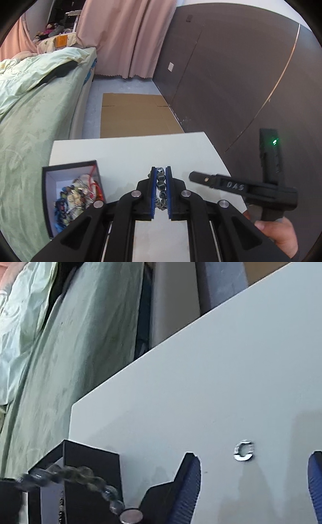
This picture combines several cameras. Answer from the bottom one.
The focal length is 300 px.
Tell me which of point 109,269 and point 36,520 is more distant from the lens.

Looks like point 109,269.

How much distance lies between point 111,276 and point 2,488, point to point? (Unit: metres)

Estimated: 0.564 m.

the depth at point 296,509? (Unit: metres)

Point 296,509 sits about 0.147 m away.

